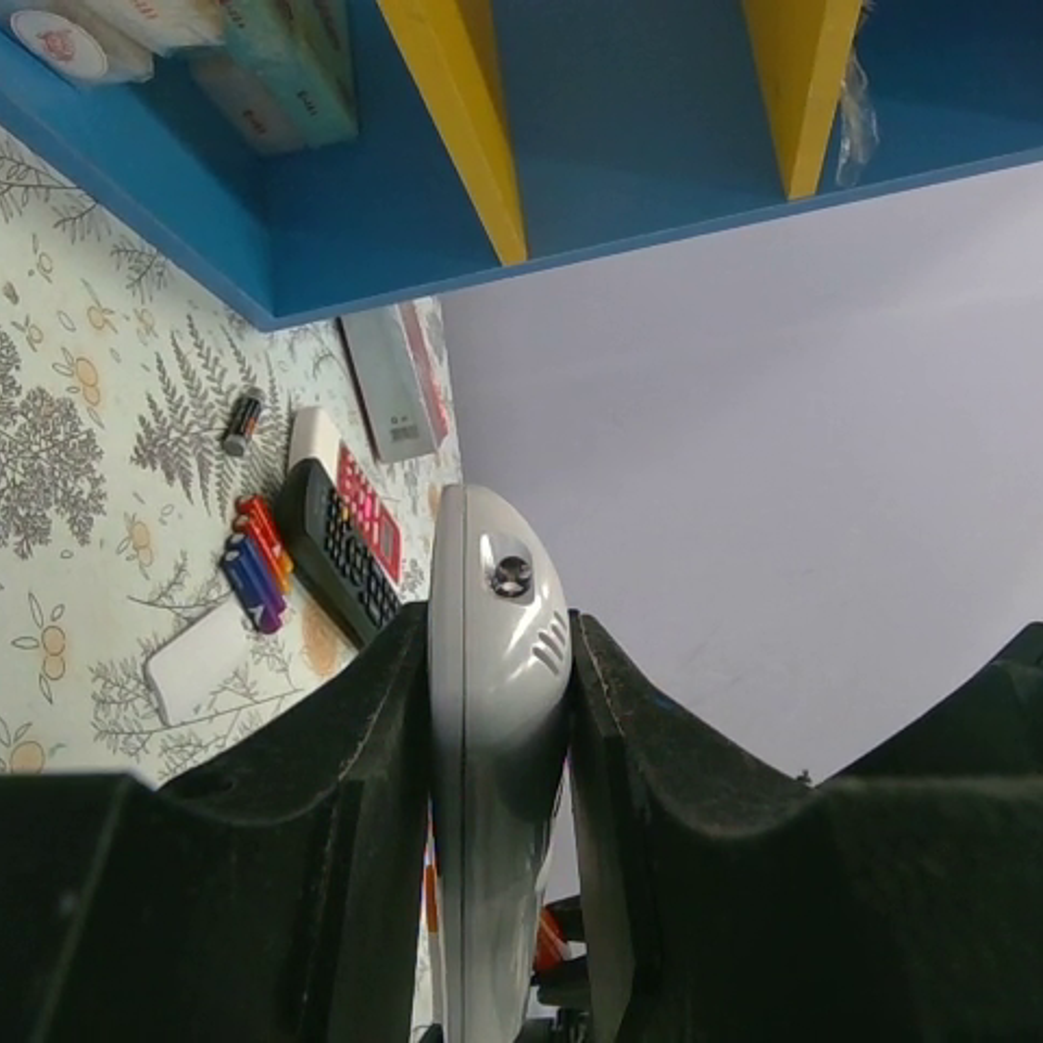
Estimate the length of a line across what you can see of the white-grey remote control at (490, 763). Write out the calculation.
True size ≈ 1.7 cm
Opposite edges: (433, 763), (561, 763)
Size in the image = 561 - 433 = 128 px
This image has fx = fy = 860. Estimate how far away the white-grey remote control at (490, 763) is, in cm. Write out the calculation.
Distance from the camera = focal length × true size / size in the image = 860 × 1.7 / 128 = 11.4 cm
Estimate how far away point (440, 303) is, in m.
0.914
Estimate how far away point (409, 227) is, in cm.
42.0
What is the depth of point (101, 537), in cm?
28.7
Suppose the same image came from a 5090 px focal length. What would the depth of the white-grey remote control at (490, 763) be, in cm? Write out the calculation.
Distance from the camera = focal length × true size / size in the image = 5090 × 1.7 / 128 = 67.6 cm
